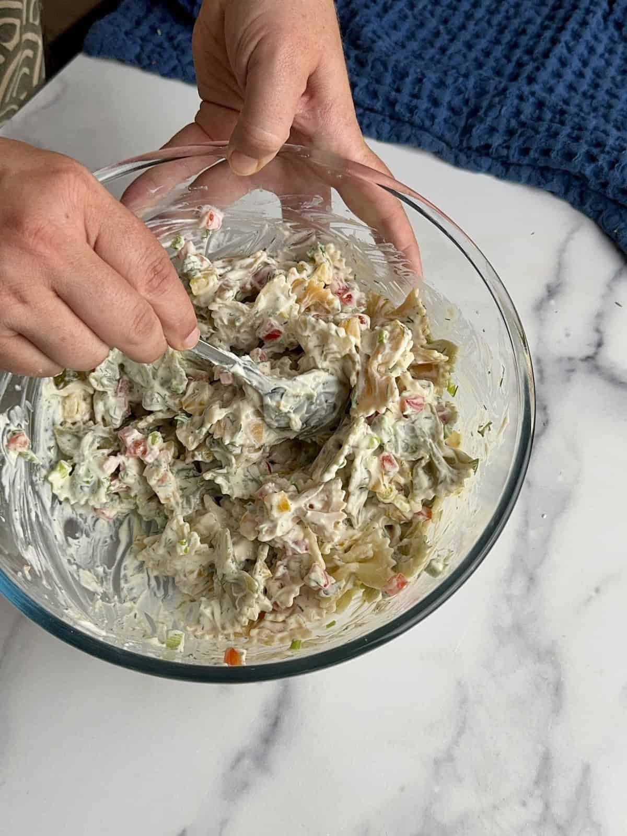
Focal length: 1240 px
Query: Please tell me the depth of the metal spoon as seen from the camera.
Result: Around 59.9 centimeters.
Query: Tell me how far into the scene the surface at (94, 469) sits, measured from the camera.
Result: The surface at (94, 469) sits about 62.1 centimeters away.
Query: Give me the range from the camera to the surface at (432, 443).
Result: Estimated at 61.1 centimeters.
